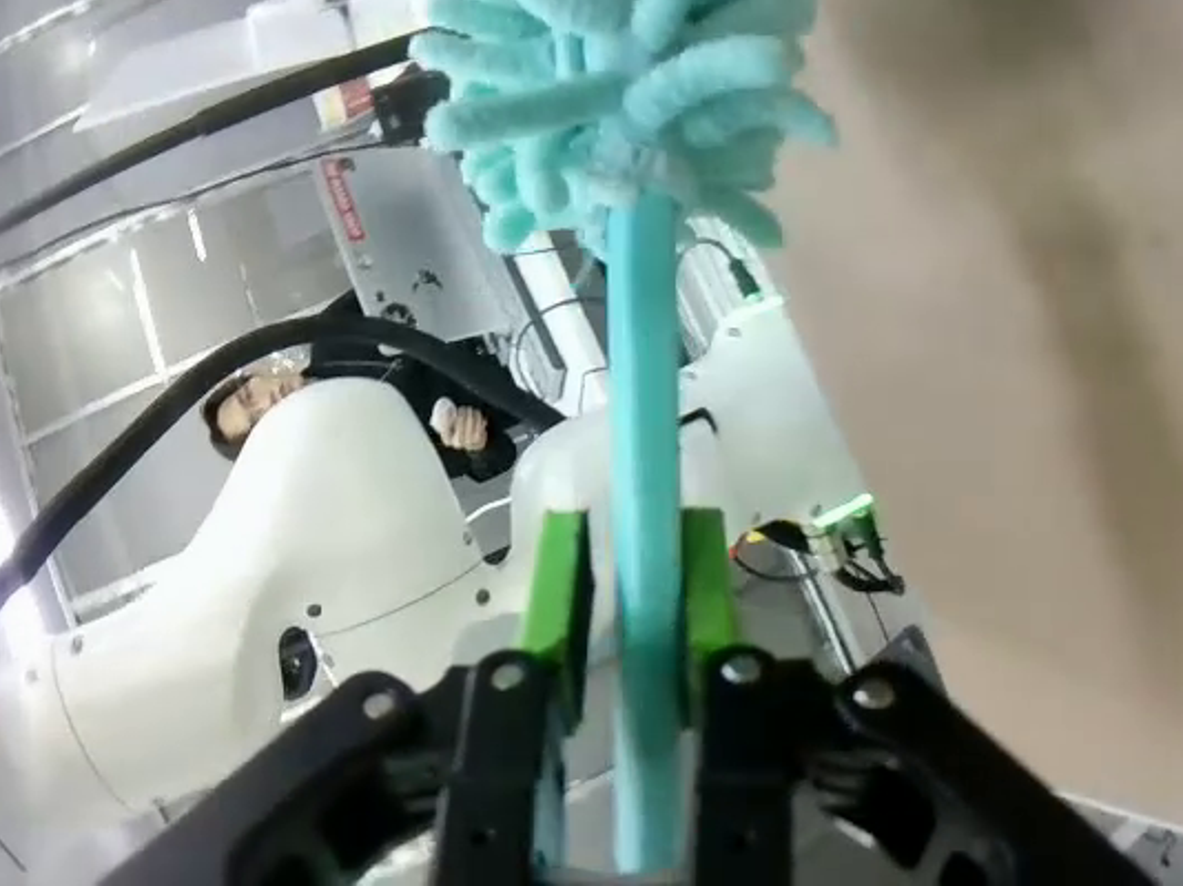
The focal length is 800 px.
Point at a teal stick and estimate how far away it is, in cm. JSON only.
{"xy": [639, 377], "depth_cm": 11.5}
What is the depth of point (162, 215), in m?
2.71
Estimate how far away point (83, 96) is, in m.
2.75
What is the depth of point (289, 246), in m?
2.84
